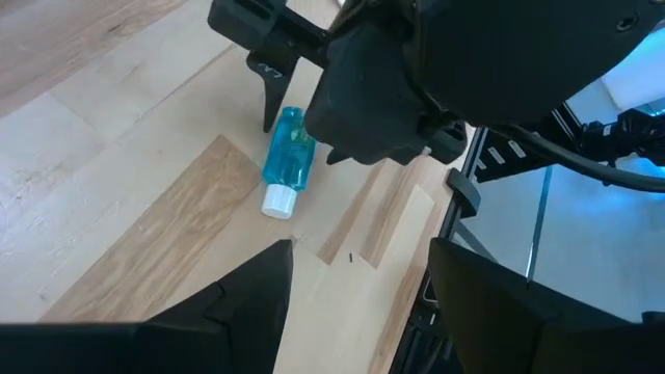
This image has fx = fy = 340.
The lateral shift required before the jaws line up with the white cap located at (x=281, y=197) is 5 cm left.
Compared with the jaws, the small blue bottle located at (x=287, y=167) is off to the left.
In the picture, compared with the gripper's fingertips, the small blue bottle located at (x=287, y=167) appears higher.
